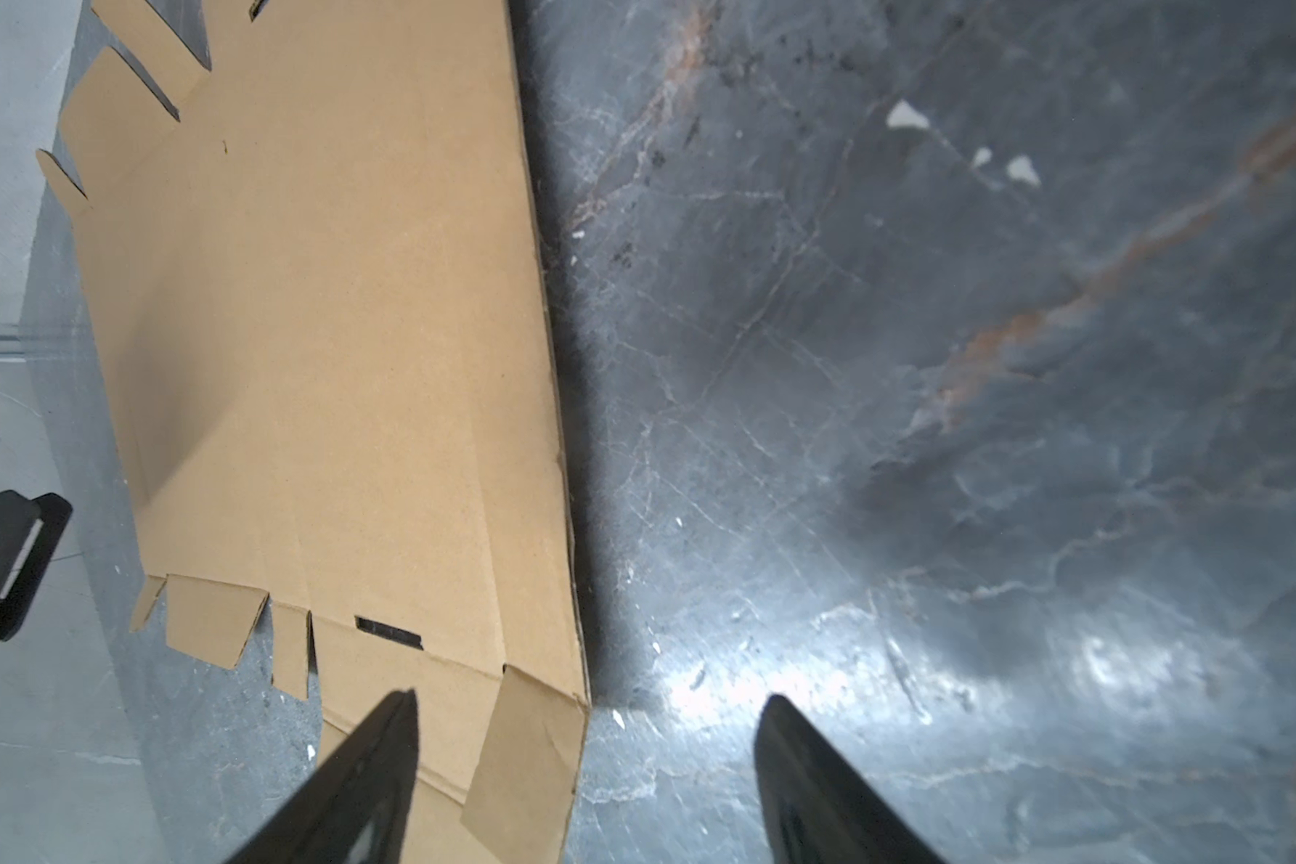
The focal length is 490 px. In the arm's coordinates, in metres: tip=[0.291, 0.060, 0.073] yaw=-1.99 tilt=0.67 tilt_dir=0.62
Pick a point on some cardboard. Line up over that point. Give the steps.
Cardboard: pixel (305, 225)
Where the gripper would land: (702, 589)
Gap right in the image ≈ -0.189 m
Gap up in the image ≈ 0.120 m
Image right, in the arm's axes = (cos(yaw), sin(yaw)) = (cos(-1.99), sin(-1.99)) = (-0.407, -0.913)
Image up, in the arm's axes = (-sin(yaw), cos(yaw)) = (0.913, -0.407)
Move = gap right · image right + gap up · image up = -0.189 · (-0.407, -0.913) + 0.120 · (0.913, -0.407) = (0.186, 0.124) m
New position = tip + move = (0.291, 0.060) + (0.186, 0.124) = (0.477, 0.184) m
Length of the move = √(0.186² + 0.124²) = 0.224 m
Already lined up (within 0.02 m)? 0.224 ≥ 0.02, so no
